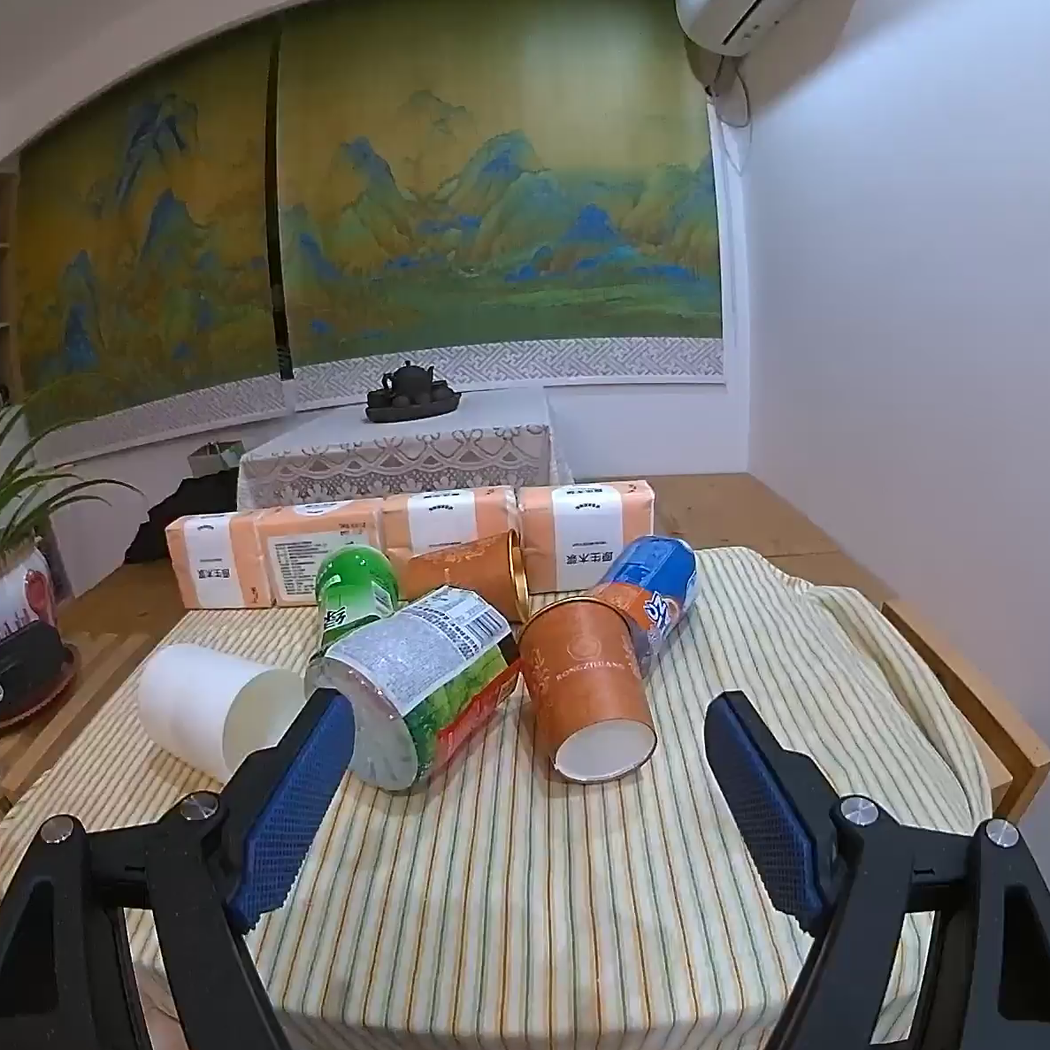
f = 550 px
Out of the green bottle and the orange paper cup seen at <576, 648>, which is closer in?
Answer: orange paper cup
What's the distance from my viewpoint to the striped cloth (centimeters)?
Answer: 19.8
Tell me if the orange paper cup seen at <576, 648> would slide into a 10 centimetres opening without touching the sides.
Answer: Yes.
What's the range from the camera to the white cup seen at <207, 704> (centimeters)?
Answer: 23.4
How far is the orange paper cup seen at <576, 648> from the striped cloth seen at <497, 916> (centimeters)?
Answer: 14.2
